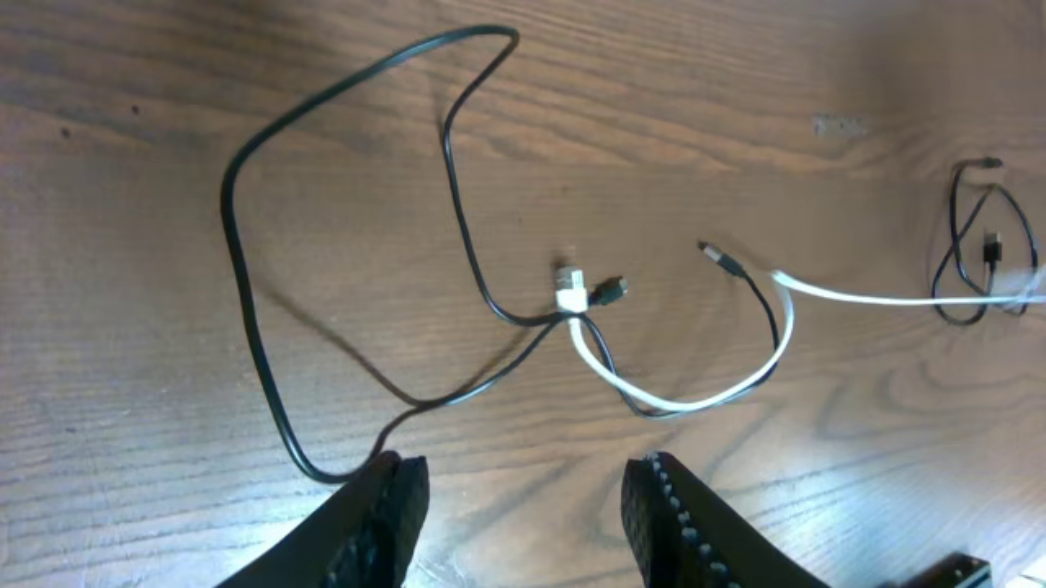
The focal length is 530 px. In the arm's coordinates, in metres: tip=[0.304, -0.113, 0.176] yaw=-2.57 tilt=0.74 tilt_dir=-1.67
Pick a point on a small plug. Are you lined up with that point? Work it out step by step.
Small plug: at (716, 255)
Spot straight below the gripper: (334, 395)
Error right in the picture ≈ 0.259 m
Error up in the picture ≈ 0.092 m
Picture right, in the arm's axes = (cos(yaw), sin(yaw)) = (cos(-2.57), sin(-2.57)) = (-0.841, -0.541)
Picture up, in the arm's axes = (-sin(yaw), cos(yaw)) = (0.541, -0.841)
Move = error right · picture right + error up · picture up = 0.259 · (-0.841, -0.541) + 0.092 · (0.541, -0.841) = (-0.168, -0.217) m
Target = tip + move = (0.304, -0.113) + (-0.168, -0.217) = (0.136, -0.330) m
Length of the move = √((-0.168)² + (-0.217)²) = 0.274 m
Lined up (within 0.02 m)? 0.274 ≥ 0.02, so no
